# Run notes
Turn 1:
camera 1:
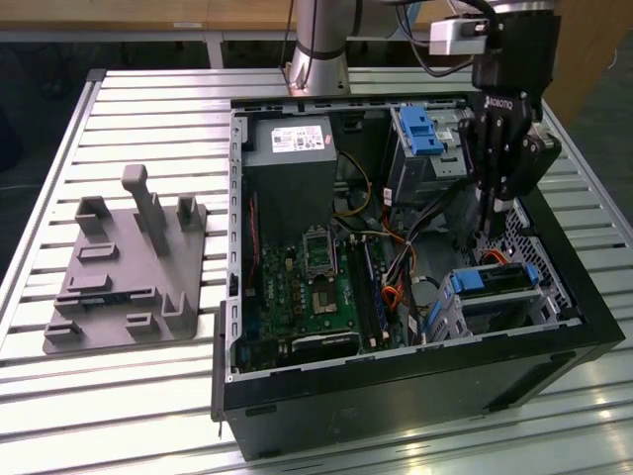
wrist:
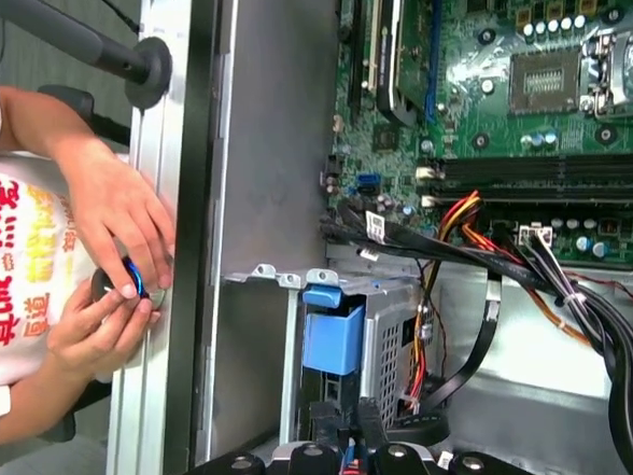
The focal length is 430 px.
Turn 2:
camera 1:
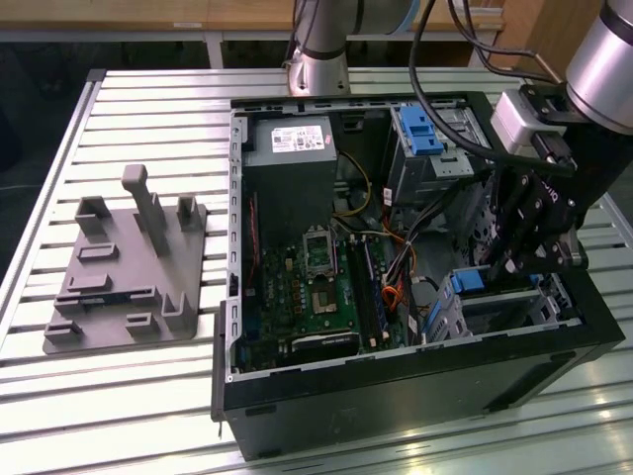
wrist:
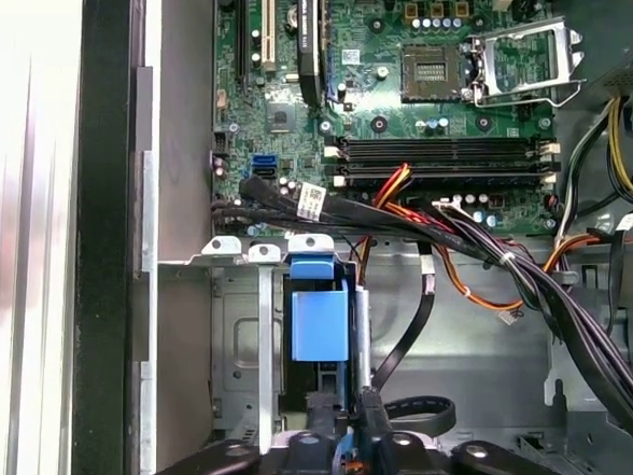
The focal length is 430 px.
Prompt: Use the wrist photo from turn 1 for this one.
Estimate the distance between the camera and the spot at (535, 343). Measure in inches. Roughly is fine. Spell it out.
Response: twelve inches

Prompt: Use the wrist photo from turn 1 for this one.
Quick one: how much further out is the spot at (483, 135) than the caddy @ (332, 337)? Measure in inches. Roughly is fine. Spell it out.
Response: four inches

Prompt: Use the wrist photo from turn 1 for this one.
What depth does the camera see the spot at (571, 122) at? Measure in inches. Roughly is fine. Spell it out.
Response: eleven inches

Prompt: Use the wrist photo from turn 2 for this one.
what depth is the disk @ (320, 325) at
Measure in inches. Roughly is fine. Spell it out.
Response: six inches

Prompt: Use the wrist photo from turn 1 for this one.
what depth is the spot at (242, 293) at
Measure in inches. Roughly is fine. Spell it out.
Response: eleven inches

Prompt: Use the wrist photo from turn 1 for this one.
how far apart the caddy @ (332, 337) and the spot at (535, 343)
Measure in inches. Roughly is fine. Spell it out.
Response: seven inches

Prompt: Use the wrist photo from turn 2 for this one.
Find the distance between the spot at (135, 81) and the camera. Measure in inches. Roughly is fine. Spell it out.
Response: six inches

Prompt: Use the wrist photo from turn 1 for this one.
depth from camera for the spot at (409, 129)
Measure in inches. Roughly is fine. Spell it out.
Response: thirteen inches

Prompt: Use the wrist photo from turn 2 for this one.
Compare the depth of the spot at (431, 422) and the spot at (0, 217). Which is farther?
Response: the spot at (0, 217)

